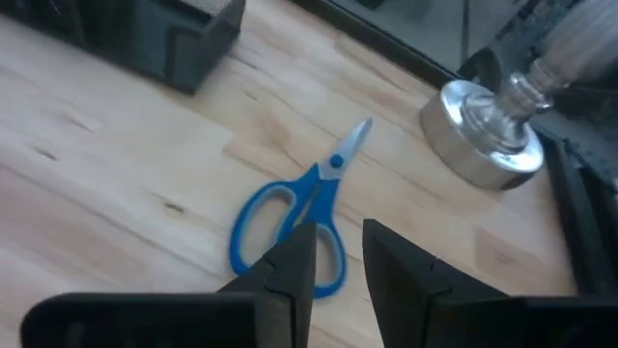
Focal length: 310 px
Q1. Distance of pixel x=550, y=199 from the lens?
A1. around 345mm

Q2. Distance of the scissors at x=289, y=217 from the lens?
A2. around 199mm

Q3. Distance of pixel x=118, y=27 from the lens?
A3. around 248mm

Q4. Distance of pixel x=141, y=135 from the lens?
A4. around 206mm

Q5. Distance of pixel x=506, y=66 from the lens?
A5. around 379mm

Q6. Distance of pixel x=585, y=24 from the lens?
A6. around 237mm

